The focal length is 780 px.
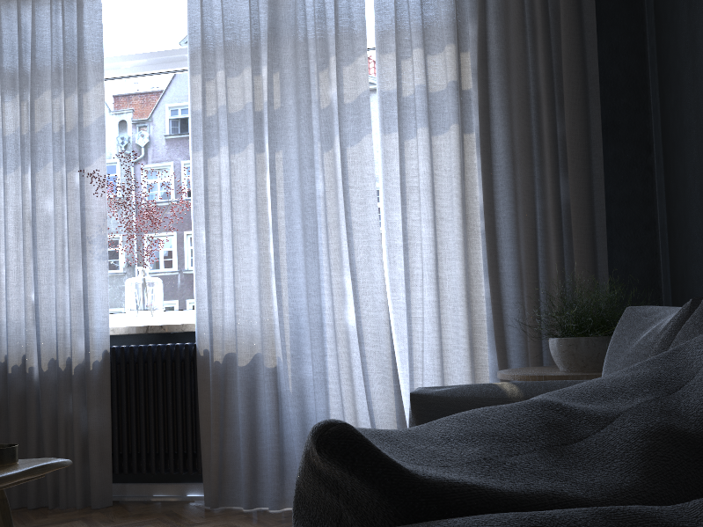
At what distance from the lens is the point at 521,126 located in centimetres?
326

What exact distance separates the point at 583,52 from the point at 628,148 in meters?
0.46

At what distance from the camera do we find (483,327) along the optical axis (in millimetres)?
3225

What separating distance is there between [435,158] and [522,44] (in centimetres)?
59

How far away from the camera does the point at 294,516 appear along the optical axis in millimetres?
575

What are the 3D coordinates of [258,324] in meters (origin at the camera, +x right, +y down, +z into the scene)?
(-0.42, 0.27, 3.51)

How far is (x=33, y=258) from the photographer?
375cm

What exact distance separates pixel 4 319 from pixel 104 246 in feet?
2.03

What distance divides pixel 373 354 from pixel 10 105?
2149 mm

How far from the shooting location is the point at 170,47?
414 cm

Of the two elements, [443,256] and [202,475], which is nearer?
[443,256]

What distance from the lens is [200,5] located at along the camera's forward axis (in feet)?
12.0

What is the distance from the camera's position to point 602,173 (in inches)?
127

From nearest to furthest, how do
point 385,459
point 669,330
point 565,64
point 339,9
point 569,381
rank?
1. point 385,459
2. point 669,330
3. point 569,381
4. point 565,64
5. point 339,9

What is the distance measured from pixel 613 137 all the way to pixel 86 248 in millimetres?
2440

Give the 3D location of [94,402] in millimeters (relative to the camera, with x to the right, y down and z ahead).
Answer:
(-1183, 642, 3627)

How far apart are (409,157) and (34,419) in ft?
6.96

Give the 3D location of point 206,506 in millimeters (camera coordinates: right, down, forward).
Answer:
(-654, 1095, 3507)

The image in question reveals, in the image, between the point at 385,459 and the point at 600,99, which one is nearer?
the point at 385,459

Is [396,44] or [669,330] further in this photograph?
[396,44]

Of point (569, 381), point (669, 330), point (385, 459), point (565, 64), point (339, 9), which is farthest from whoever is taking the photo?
point (339, 9)

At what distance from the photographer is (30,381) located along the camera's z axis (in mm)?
3703

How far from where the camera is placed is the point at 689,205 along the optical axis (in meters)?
2.64
